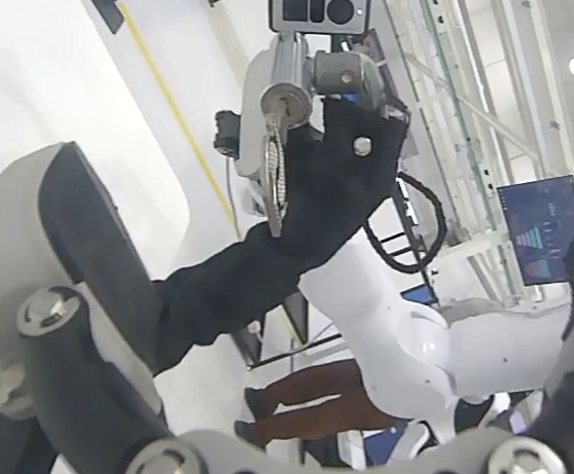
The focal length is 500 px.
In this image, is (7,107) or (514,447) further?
(7,107)

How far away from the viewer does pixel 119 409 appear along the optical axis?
0.263ft

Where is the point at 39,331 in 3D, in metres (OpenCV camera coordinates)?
(-0.039, 0.015, 0.085)

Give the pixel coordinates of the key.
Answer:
(276, 204)

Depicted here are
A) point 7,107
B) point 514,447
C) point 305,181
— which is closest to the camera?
point 514,447

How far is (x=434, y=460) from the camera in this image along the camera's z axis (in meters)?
0.07

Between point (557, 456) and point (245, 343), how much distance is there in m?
2.95

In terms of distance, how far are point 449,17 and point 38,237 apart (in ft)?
18.69

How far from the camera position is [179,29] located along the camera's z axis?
3648 millimetres

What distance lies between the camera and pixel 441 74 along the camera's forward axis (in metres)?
5.28

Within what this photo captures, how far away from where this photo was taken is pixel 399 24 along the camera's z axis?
5.05 meters

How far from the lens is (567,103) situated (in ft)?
16.03

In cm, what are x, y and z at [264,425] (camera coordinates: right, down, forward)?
(-10.2, 92.2, 265.5)

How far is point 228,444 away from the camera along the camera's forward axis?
0.07 m

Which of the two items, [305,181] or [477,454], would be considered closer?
[477,454]

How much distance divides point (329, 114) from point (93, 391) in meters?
0.21

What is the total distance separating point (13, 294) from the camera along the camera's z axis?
94 millimetres

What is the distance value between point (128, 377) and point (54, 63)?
0.51 m
